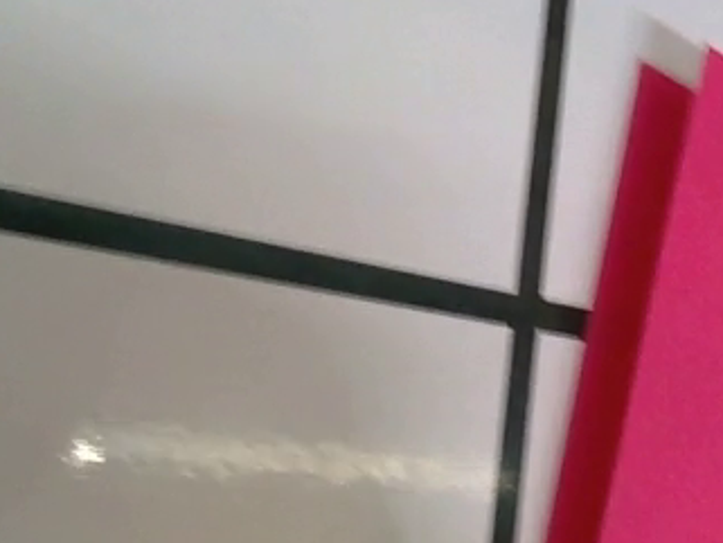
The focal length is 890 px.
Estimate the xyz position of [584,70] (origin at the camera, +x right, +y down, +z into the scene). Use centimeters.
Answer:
(2.8, -2.5, 11.2)

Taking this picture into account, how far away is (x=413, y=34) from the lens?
0.332 feet

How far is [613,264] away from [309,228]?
0.136 ft

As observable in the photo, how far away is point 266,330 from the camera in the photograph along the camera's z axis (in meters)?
0.09

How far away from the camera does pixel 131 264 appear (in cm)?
8.5

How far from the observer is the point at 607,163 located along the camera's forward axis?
11.2 cm

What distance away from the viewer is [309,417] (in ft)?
0.30

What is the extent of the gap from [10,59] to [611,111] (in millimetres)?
71

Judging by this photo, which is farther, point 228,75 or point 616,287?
point 616,287

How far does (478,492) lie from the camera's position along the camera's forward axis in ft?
0.33

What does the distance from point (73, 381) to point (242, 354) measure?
16 millimetres

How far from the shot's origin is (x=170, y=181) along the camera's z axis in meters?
0.09

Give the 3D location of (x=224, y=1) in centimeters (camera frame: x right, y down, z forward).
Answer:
(-1.4, -2.7, 9.2)

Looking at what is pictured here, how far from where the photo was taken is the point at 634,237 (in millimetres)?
113

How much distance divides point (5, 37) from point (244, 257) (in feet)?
0.10

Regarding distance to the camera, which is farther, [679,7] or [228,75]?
[679,7]

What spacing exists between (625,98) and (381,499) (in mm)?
60

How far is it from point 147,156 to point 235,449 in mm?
29

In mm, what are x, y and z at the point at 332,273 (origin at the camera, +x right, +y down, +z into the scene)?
(-3, 0, 94)

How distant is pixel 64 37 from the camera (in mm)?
85
